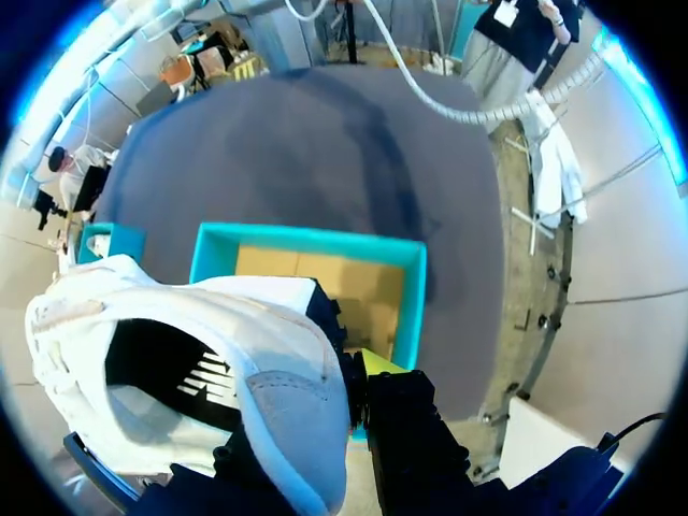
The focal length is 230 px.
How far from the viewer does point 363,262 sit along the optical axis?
443mm

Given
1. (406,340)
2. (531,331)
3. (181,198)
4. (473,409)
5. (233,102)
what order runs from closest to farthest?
(406,340), (473,409), (181,198), (233,102), (531,331)

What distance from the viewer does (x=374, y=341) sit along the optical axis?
1.366ft

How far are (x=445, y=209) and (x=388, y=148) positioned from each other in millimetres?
194

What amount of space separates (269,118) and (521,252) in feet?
5.033

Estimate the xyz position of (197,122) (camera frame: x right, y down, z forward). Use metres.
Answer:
(-0.524, -0.510, 0.578)

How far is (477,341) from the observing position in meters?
0.398

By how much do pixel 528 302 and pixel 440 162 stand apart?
1.236 meters

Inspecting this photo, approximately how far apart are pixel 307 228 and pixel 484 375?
50.5cm

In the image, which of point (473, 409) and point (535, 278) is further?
point (535, 278)

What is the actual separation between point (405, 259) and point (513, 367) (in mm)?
1352

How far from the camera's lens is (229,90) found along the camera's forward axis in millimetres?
587

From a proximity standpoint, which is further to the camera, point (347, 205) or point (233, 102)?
point (233, 102)

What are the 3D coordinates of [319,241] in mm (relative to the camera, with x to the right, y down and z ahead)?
(-34, -33, 343)

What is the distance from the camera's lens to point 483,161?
0.458 m

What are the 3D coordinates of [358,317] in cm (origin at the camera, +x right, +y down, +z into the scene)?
(3.1, 10.5, 42.7)

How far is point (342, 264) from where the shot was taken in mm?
447

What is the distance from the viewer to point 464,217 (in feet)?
1.449

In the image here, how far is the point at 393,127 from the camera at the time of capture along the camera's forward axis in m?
0.492

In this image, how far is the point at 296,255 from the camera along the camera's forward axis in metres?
0.459

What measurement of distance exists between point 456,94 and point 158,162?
1054 mm

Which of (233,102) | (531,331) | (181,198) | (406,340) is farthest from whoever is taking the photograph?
(531,331)

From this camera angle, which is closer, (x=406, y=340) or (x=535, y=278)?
(x=406, y=340)
